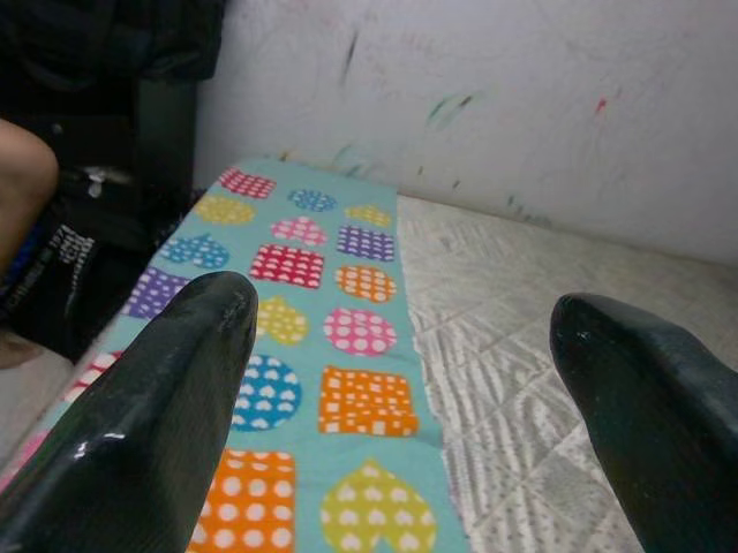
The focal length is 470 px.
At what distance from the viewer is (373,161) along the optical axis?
1.382 meters

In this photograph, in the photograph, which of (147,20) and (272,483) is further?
(147,20)

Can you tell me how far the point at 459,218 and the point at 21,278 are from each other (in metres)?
1.088

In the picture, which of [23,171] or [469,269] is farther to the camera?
[469,269]

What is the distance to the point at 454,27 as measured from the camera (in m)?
1.225

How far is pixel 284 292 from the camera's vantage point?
82.3cm

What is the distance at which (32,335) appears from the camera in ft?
3.521

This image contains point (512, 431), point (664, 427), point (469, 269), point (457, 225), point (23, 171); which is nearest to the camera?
point (664, 427)

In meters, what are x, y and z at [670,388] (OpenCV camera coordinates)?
(0.041, 0.016, 0.065)

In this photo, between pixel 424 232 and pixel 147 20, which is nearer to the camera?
pixel 147 20

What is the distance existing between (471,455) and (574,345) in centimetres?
57.0

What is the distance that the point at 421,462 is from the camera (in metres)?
0.579

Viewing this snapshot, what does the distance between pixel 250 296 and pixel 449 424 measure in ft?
1.983

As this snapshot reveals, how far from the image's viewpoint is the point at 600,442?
0.082 meters

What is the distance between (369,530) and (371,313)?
1.299 feet

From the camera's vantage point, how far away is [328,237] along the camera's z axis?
1.029m

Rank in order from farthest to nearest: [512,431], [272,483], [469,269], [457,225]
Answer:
[457,225]
[469,269]
[512,431]
[272,483]

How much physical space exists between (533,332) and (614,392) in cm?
87.8

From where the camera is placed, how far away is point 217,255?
867 mm

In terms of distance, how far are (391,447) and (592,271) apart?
90.2 centimetres

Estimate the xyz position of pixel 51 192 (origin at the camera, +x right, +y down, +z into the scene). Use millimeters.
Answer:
(-596, -151, 861)

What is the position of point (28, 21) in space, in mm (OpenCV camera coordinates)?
(-623, -457, 847)

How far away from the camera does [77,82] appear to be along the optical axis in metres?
0.898
